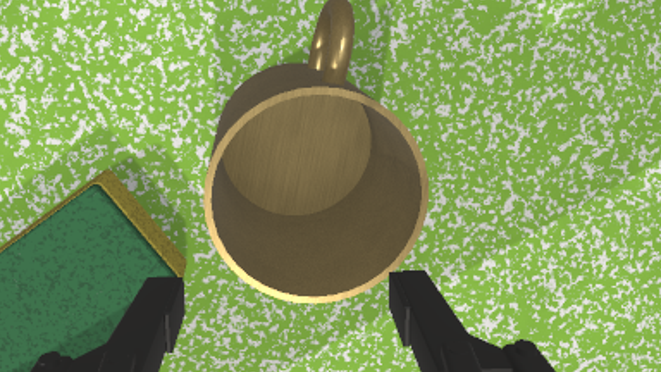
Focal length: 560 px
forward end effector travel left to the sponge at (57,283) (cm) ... 11.6
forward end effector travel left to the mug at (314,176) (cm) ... 15.3
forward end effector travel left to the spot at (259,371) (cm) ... 15.6
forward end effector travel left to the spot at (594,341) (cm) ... 17.0
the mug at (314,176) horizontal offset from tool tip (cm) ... 1.7 right
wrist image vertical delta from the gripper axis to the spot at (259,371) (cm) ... 13.5 down
